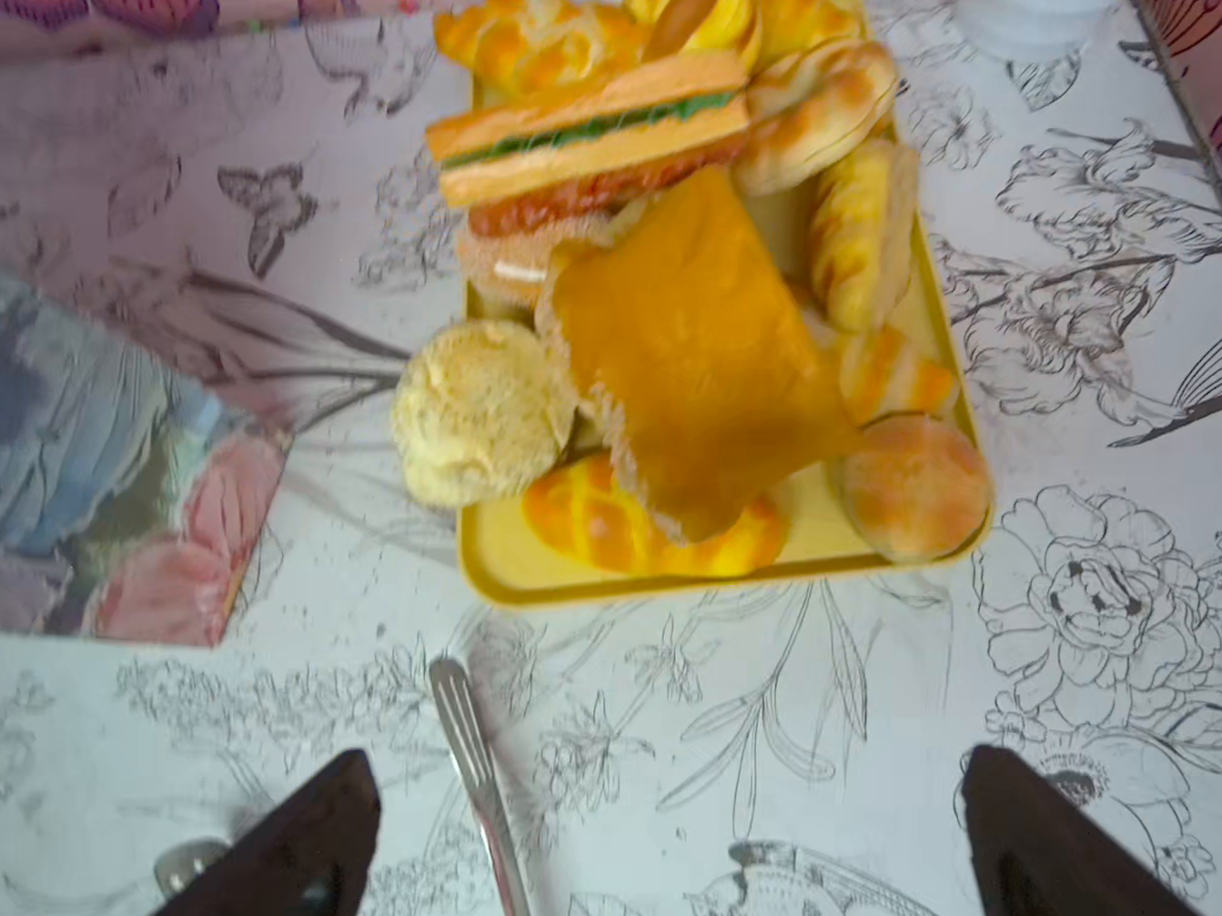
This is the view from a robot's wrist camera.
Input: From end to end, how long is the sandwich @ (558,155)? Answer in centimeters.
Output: 11.5
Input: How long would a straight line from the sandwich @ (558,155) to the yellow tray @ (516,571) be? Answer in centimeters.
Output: 18.6
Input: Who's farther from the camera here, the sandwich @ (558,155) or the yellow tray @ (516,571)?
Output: yellow tray
